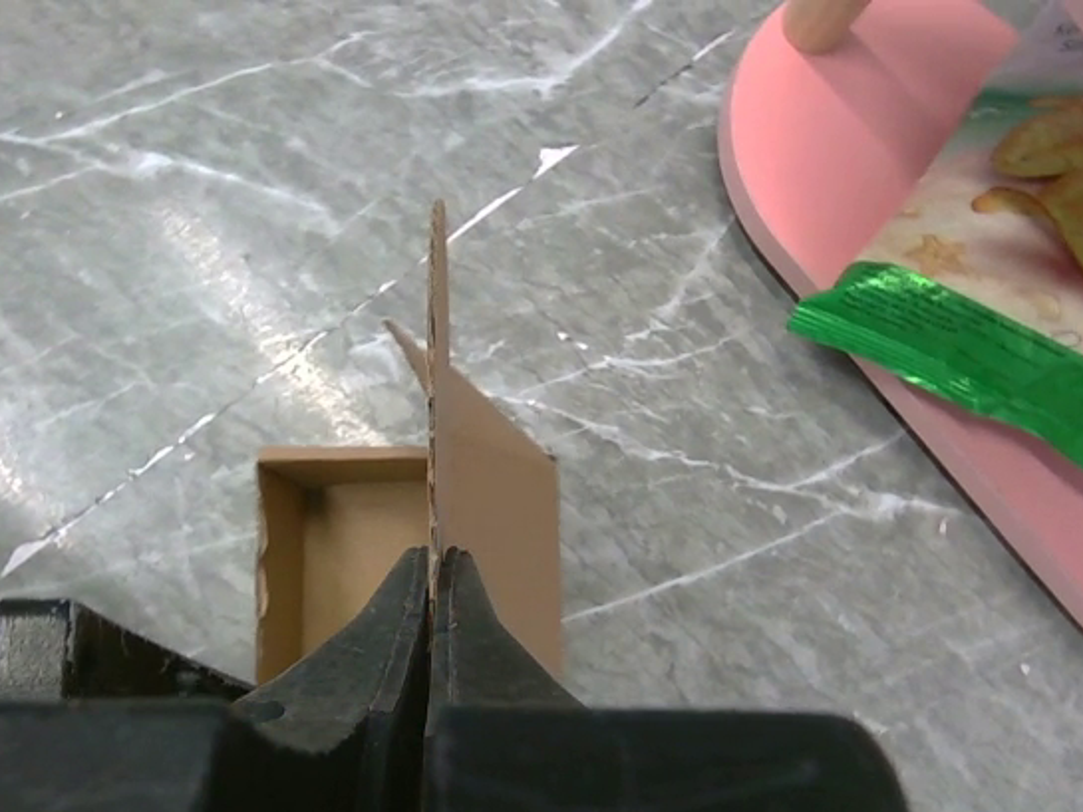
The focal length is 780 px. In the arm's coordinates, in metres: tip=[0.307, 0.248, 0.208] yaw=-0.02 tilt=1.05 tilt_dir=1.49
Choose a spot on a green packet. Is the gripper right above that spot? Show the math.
Green packet: at (962, 298)
Going straight down, the gripper lands at: (410, 589)
Offset right in the image ≈ 0.214 m
Offset up in the image ≈ 0.113 m
Image right, in the arm's axes = (cos(yaw), sin(yaw)) = (cos(-0.02), sin(-0.02)) = (1.000, -0.020)
Image up, in the arm's axes = (-sin(yaw), cos(yaw)) = (0.020, 1.000)
Move = offset right · image right + offset up · image up = 0.214 · (1.000, -0.020) + 0.113 · (0.020, 1.000) = (0.216, 0.109) m
Goal = tip + move = (0.307, 0.248) + (0.216, 0.109) = (0.523, 0.357) m
Length of the move = √(0.216² + 0.109²) = 0.242 m
Lined up (within 0.02 m)? 0.242 ≥ 0.02, so no
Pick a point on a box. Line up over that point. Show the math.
Box: at (406, 495)
Going straight down, the gripper lands at: (410, 589)
Offset right in the image ≈ -0.003 m
Offset up in the image ≈ 0.039 m
Image right, in the arm's axes = (cos(yaw), sin(yaw)) = (cos(-0.02), sin(-0.02)) = (1.000, -0.020)
Image up, in the arm's axes = (-sin(yaw), cos(yaw)) = (0.020, 1.000)
Move = offset right · image right + offset up · image up = -0.003 · (1.000, -0.020) + 0.039 · (0.020, 1.000) = (-0.002, 0.039) m
Goal = tip + move = (0.307, 0.248) + (-0.002, 0.039) = (0.305, 0.287) m
Length of the move = √((-0.002)² + 0.039²) = 0.039 m
Lined up already (within 0.02 m)? 0.039 ≥ 0.02, so no
